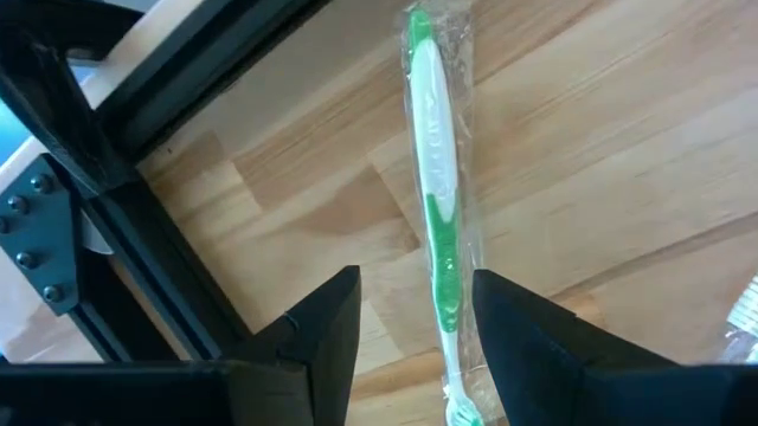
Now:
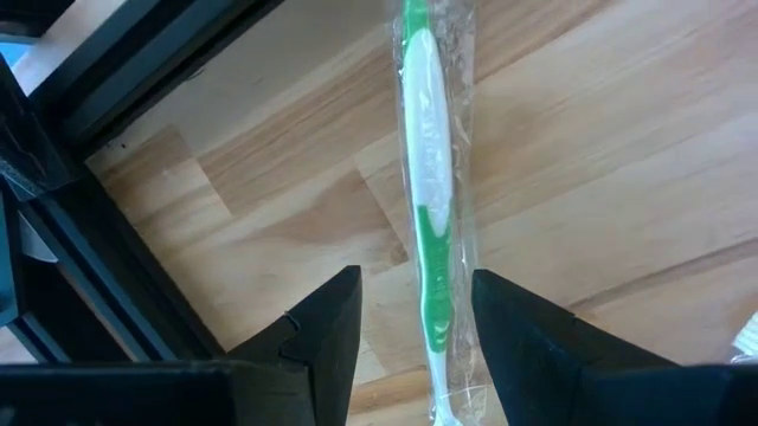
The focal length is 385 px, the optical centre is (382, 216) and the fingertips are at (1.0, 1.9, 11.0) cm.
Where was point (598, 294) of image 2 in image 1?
[596, 275]
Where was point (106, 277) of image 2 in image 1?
[153, 267]
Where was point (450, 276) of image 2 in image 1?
[459, 260]
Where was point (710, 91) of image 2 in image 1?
[688, 84]
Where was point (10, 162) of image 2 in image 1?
[79, 165]
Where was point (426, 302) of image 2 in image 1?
[437, 285]
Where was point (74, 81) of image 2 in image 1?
[131, 95]
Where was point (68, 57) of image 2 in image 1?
[127, 75]
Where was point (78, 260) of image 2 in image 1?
[130, 252]
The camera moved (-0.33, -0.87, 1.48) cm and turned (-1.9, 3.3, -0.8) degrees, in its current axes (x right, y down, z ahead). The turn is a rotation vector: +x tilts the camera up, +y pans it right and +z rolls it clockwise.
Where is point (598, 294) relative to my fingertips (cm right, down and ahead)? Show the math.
In image 1: (596, 275)
Lens distortion: small
Corrected for the turn = (596, 275) rotated by (1.9, -3.3, 0.8) degrees = (566, 263)
Parallax in x = 566 − 598 = -32 px
Pixels from centre = 566 − 382 = 184 px
Depth = (focal length × move right − pixels from centre × move ahead) ÷ parallax = (385 × (-0.33) − 184 × 1.48) ÷ (-32) = (-127.05 − 272.32) ÷ (-32) = -399.37 ÷ (-32) = 12.5 cm
Right of the camera = (x − centre x) × depth ÷ focal length = (598 − 382) × 12.5 ÷ 385 = 7.0 cm
Down from the camera = (y − centre y) × depth ÷ focal length = (294 − 216) × 12.5 ÷ 385 = 2.5 cm
Offset = (right, down, depth) − fingertips = (7.0, 2.5, 12.5) − (1.0, 1.9, 11.0) = (6.0, 0.6, 1.5) cm
Is that point where the fingertips would close? no
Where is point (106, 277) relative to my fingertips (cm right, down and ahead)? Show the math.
In image 1: (153, 267)
Lens distortion: small
Corrected for the turn = (153, 267) rotated by (1.9, -3.3, 0.8) degrees = (122, 252)
Parallax in y = 252 − 277 = -25 px
Pixels from centre = 252 − 216 = 36 px
Depth = (focal length × move down − pixels from centre × move ahead) ÷ parallax = (385 × (-0.87) − 36 × 1.48) ÷ (-25) = (-334.95 − 53.28) ÷ (-25) = -388.23 ÷ (-25) = 15.5 cm
Right of the camera ≈ -11.3 cm
Down from the camera ≈ 2.5 cm
Offset = (right, down, depth) − fingertips = (-11.3, 2.5, 15.5) − (1.0, 1.9, 11.0) = (-12.3, 0.6, 4.5) cm
Is that point where the fingertips would close? no
